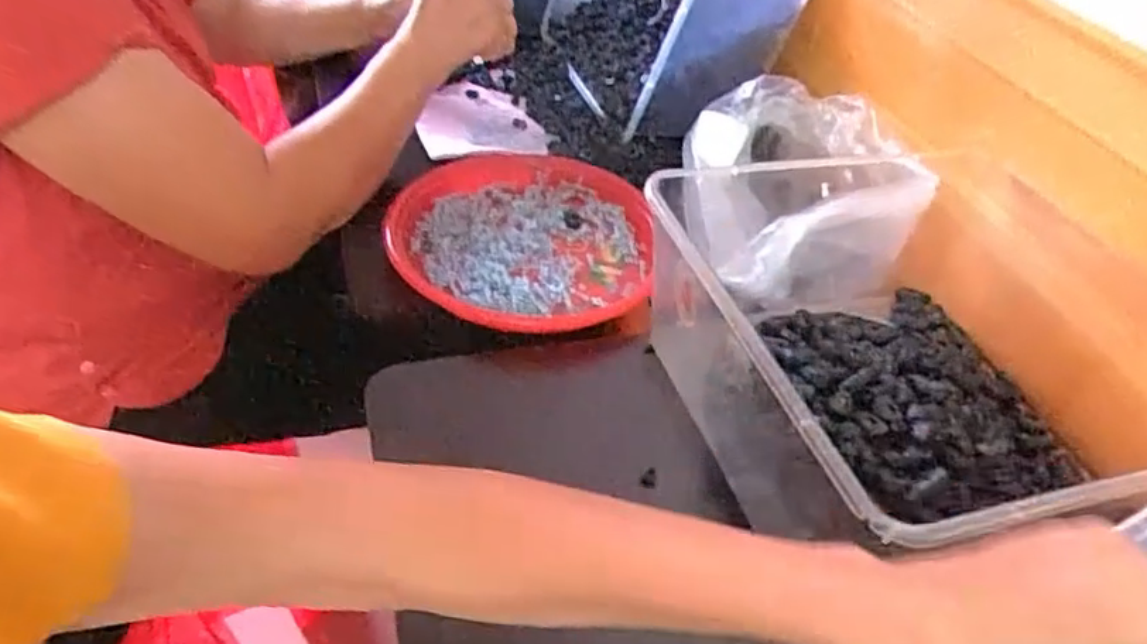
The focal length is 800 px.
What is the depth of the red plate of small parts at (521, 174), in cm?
70.1
